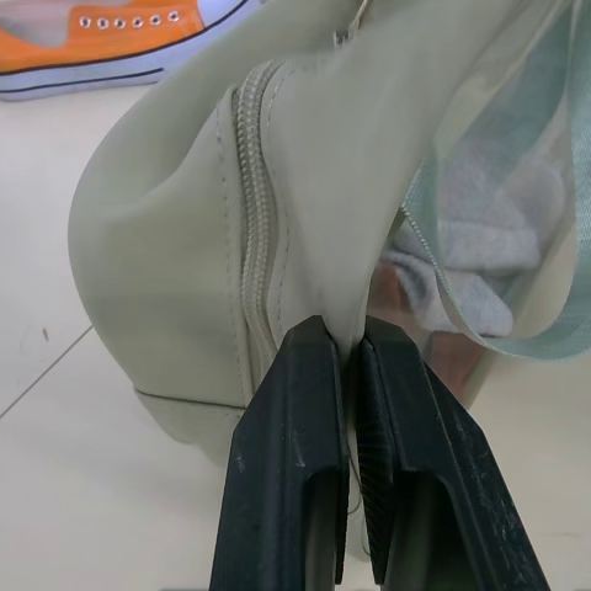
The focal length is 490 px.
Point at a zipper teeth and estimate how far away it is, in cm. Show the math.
Location: (255, 184)
Edges: (254, 341), (258, 66)
Size in pixels = √((258 - 254)² + (341 - 66)²) = 275 px
True size ≈ 6.0 cm
Depth = focal length × true size / size in pixels = 490 × 6.0 / 275 = 10.7 cm
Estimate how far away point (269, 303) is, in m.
0.11
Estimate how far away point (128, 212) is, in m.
0.10
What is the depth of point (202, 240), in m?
0.11
